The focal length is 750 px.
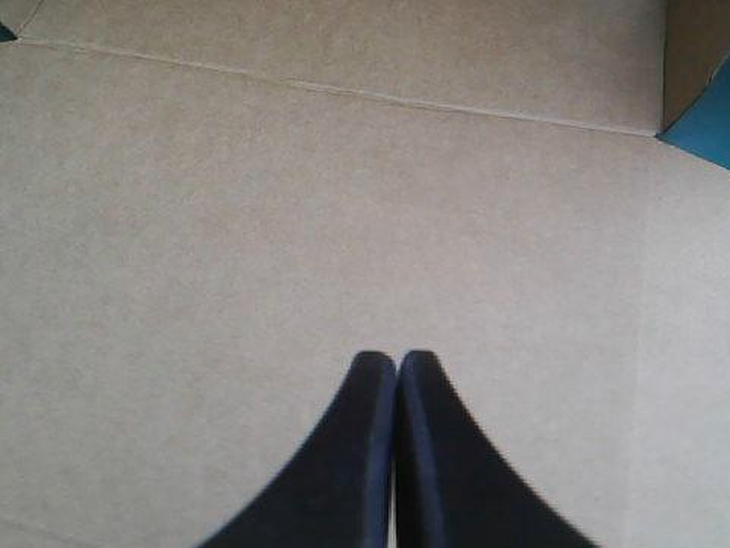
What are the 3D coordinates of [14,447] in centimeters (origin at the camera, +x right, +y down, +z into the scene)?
(-10.5, 5.1, 23.6)

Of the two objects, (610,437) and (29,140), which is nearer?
(610,437)

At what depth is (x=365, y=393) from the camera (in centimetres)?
10.3

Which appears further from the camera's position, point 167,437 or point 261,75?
point 261,75

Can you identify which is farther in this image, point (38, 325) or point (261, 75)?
point (261, 75)

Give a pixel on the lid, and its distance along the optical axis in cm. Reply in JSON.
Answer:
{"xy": [358, 213], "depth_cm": 27.2}

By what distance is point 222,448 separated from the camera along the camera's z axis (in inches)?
9.18

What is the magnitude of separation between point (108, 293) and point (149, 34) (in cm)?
12.8

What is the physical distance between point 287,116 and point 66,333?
11.5 cm

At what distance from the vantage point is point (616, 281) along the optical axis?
256 mm

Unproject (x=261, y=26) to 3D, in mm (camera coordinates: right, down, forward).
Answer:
(-45, -109, 323)

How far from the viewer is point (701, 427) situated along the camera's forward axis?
0.231 meters

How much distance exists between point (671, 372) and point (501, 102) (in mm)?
123

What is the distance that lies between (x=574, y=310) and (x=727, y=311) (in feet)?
0.166

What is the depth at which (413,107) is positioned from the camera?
297mm

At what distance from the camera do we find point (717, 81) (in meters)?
0.301

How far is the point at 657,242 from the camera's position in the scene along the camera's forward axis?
0.263m

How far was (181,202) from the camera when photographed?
0.276m
